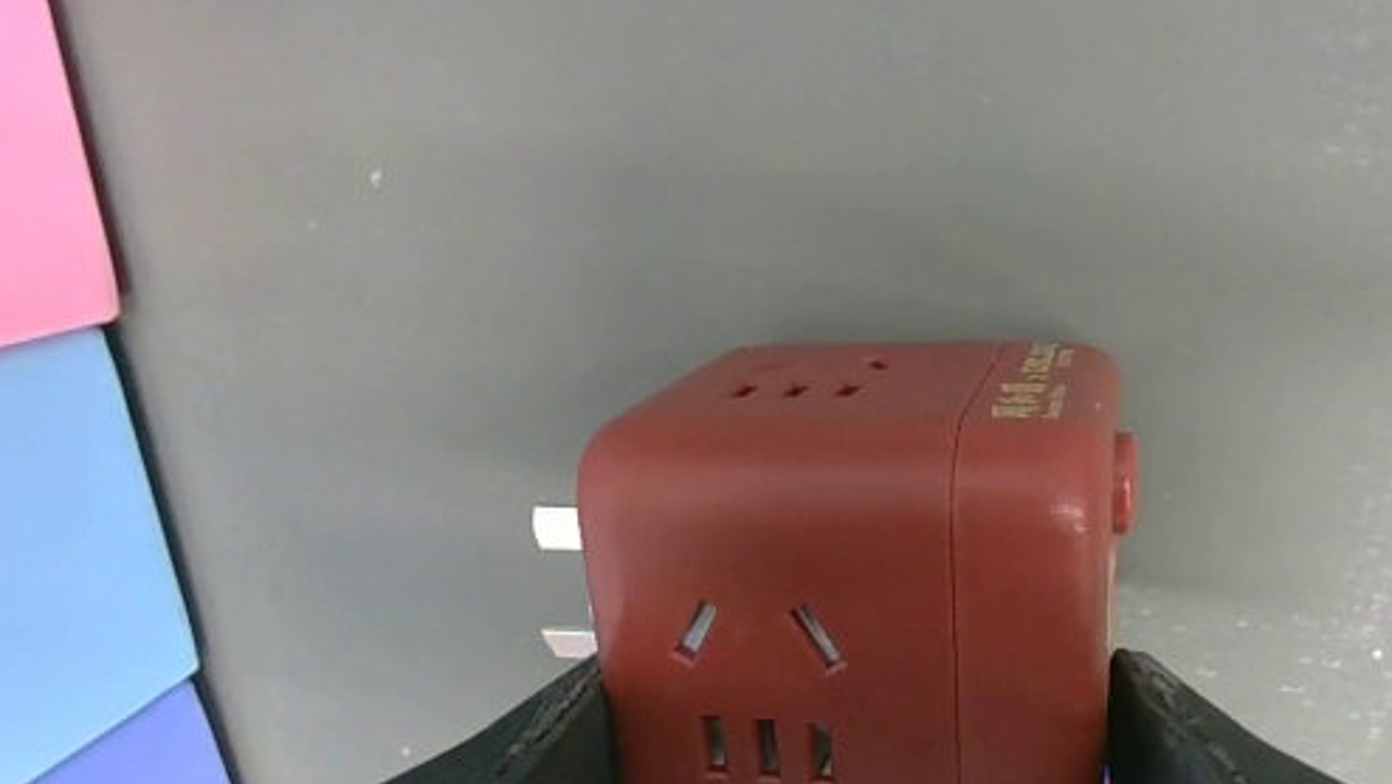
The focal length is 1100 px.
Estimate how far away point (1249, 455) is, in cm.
15.5
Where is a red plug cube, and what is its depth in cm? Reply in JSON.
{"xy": [852, 545], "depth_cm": 11.3}
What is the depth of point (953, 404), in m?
0.121
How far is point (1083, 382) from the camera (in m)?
0.131
